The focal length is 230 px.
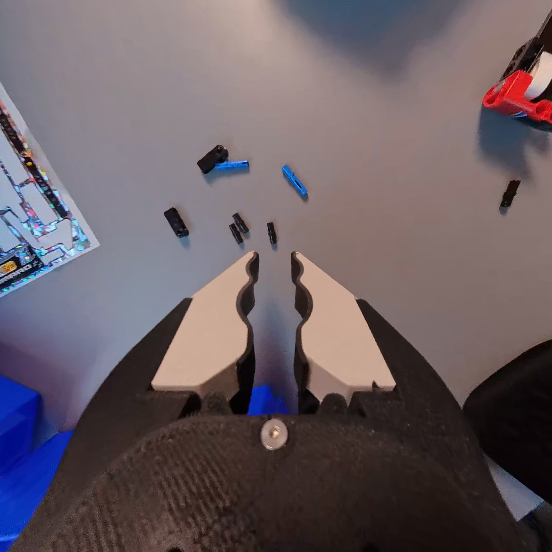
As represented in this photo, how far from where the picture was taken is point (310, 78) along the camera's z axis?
0.149 m

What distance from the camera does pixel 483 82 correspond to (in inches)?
5.46

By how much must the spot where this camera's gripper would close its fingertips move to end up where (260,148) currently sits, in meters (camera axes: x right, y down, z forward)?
(-0.011, -0.076, 0.011)

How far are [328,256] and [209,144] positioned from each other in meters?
0.120

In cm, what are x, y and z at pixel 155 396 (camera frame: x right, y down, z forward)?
(-3.2, 3.2, 6.1)

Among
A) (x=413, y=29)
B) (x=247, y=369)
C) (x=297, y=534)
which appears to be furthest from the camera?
(x=413, y=29)

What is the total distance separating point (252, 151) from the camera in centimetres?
16.5

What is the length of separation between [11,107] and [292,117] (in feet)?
0.697

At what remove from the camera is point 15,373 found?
0.820 feet

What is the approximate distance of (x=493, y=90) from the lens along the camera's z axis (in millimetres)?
134

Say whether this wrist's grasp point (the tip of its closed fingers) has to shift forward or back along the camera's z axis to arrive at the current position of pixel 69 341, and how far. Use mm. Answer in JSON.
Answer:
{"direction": "forward", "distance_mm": 78}

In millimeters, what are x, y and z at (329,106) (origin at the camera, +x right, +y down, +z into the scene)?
(35, -111, 152)

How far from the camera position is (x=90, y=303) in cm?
21.5

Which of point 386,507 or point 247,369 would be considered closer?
point 386,507

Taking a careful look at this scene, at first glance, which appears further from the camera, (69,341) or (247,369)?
(69,341)

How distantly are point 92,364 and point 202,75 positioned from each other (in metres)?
0.274

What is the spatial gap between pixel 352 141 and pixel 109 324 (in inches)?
10.15

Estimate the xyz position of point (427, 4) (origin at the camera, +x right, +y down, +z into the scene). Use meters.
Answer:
(0.086, -0.155, 0.132)

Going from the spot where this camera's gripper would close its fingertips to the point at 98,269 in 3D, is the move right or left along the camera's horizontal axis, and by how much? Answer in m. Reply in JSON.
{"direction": "left", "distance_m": 0.157}

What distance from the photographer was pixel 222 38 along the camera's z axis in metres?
0.148

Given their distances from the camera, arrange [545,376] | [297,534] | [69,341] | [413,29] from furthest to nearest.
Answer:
[69,341], [545,376], [413,29], [297,534]

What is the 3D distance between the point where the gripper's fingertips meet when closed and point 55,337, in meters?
0.245

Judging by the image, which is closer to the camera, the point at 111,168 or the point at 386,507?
the point at 386,507

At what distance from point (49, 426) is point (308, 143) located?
1.319 ft

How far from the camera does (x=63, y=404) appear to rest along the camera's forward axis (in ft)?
0.837

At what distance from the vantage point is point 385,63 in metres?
0.142

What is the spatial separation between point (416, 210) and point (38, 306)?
1.120ft
